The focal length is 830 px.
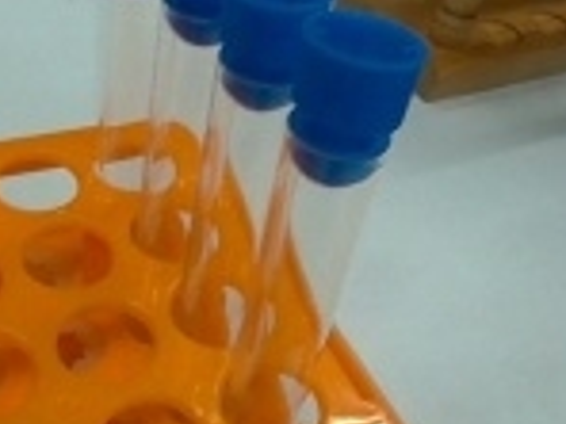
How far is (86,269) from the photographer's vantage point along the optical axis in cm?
17.2

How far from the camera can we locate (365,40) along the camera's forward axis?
0.106m

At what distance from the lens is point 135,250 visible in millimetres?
169

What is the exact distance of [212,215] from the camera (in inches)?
5.61

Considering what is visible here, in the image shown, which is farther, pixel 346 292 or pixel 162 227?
pixel 346 292

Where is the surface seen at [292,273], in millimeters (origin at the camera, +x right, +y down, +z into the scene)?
(1, 9, 129)

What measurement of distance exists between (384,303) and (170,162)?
0.333 feet

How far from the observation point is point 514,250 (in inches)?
10.51

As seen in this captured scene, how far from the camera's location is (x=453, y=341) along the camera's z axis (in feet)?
0.770

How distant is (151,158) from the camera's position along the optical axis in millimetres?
159

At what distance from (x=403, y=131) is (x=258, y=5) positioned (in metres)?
0.195

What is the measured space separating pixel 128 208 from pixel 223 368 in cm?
4.5

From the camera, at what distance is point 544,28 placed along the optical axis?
0.353 metres

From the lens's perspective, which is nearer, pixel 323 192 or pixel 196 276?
pixel 323 192

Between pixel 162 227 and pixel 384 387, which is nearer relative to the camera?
pixel 162 227

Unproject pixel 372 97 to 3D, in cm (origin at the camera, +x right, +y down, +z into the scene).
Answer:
(1.1, -1.4, 10.3)

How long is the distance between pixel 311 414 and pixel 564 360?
112 mm

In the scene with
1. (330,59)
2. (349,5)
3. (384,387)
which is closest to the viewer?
(330,59)

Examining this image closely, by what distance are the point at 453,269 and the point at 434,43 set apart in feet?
0.350

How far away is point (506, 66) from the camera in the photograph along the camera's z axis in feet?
1.088

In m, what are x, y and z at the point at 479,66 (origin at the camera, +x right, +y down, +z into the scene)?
(0.075, -0.056, 0.323)

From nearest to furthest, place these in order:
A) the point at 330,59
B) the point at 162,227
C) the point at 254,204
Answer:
the point at 330,59 < the point at 254,204 < the point at 162,227

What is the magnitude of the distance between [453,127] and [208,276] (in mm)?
180
